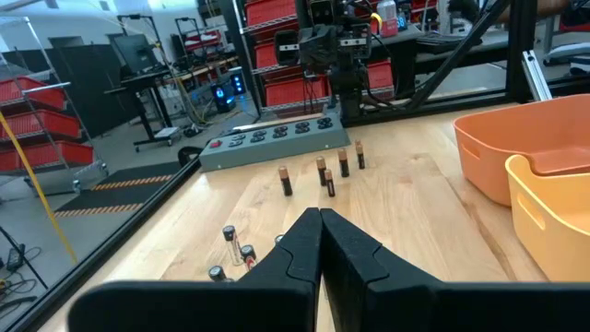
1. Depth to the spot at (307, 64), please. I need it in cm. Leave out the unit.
51.8
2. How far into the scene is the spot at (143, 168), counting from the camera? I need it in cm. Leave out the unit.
372.7
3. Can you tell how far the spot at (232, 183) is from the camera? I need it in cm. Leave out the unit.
60.3
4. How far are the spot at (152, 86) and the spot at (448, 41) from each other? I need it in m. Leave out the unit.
4.200
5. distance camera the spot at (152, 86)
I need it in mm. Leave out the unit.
4267
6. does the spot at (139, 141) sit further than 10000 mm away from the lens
no
